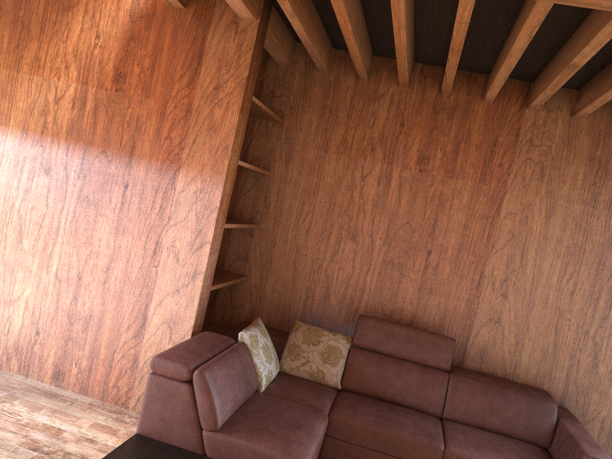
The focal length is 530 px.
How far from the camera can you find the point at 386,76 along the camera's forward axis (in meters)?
3.59

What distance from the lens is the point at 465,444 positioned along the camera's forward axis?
283 centimetres

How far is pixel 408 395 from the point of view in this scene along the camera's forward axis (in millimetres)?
3210

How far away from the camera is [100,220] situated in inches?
121

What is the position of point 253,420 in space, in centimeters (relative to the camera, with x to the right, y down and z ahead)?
(-29, 89, 252)

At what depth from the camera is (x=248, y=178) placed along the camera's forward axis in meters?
3.78

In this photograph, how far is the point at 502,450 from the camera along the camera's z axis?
286cm

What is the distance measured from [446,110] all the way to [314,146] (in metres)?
0.91

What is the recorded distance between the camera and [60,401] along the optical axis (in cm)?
295

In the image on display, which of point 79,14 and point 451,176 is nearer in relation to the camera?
point 79,14

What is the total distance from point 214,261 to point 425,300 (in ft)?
4.75

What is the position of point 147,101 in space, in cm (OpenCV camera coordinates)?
(-95, -75, 301)

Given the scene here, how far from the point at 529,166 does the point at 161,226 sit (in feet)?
7.64

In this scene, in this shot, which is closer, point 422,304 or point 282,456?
point 282,456

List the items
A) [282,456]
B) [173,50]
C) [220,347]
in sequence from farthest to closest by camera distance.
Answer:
1. [173,50]
2. [220,347]
3. [282,456]

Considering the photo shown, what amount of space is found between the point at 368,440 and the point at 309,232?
1.44 metres

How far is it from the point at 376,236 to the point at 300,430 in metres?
1.49

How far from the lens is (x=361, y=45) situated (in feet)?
10.1

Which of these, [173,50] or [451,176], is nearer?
[173,50]

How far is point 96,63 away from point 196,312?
5.08ft

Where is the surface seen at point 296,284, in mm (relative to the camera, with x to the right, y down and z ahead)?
(-130, 367, 3720)

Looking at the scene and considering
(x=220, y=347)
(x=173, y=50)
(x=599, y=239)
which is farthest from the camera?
(x=599, y=239)

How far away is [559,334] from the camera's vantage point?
11.2 ft
